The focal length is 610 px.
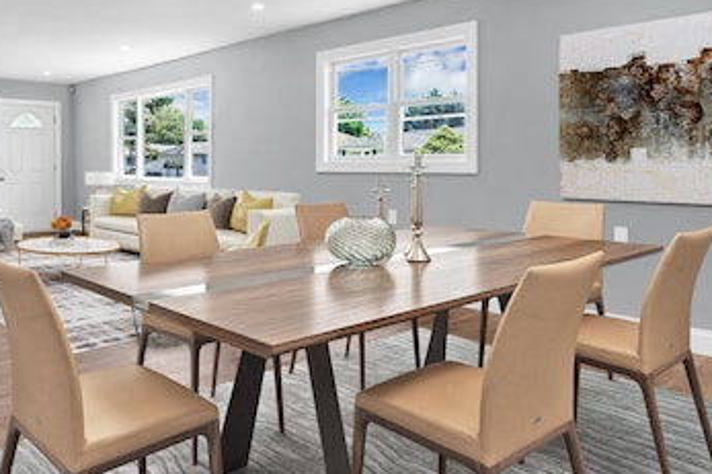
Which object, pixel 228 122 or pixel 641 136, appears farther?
pixel 228 122

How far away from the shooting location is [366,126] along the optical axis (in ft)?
17.9

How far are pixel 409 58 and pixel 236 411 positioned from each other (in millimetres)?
3640

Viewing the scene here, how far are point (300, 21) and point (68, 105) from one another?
562 cm

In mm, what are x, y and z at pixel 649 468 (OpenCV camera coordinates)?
(1011, 803, 2519)

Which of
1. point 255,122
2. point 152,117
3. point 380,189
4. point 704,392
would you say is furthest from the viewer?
point 152,117

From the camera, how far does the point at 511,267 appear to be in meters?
2.25

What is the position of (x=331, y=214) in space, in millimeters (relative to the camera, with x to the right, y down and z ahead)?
(-140, -125, 3211)

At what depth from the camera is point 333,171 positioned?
18.4ft

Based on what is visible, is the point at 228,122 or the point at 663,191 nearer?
the point at 663,191

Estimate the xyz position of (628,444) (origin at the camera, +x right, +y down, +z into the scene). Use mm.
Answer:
(1022, 780, 2714)

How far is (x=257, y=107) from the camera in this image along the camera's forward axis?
625 centimetres

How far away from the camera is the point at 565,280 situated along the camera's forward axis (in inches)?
60.7

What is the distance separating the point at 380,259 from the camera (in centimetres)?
222

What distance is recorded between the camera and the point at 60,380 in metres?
1.34

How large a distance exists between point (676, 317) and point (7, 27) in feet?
18.8

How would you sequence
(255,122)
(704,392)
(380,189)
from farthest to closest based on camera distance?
(255,122) → (704,392) → (380,189)

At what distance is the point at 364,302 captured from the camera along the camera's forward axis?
1657mm

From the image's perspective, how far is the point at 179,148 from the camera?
24.6 feet

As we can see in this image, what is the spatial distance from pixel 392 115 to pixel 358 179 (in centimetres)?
65

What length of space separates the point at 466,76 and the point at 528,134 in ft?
2.10

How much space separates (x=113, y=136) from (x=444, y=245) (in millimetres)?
7021

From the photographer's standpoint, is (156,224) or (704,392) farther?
(704,392)
